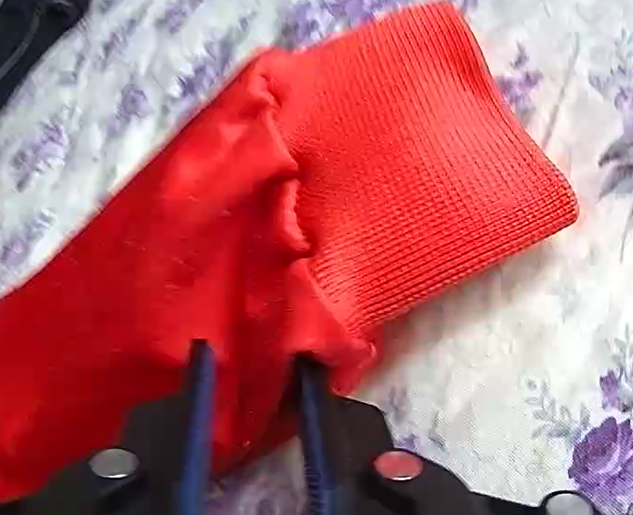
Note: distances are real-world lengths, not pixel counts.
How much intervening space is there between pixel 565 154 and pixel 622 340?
43 mm

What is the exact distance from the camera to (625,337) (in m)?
0.091

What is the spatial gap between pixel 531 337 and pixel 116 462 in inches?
3.04

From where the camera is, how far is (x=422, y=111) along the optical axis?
0.390 feet

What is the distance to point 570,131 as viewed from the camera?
0.376ft

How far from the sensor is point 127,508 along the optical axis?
71 mm

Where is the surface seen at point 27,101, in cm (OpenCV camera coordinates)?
(-25.4, -13.6, 43.7)

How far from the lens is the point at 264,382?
117mm

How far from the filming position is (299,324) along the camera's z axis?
111 mm

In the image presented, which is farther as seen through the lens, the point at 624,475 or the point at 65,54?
the point at 65,54

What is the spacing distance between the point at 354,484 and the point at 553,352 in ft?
0.152

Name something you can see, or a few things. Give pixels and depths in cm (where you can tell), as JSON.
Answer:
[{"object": "red pants", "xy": [106, 317]}, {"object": "ribbed cuff", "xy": [427, 159], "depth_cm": 11.4}]

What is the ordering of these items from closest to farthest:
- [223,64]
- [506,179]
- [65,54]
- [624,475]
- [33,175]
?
[624,475]
[506,179]
[223,64]
[33,175]
[65,54]

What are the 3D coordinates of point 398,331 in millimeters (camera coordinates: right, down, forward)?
(18, 16, 122)

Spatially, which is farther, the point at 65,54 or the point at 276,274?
the point at 65,54

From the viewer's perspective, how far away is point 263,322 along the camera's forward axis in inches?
4.69

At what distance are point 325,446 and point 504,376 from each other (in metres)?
0.039

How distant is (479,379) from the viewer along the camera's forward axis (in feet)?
0.349
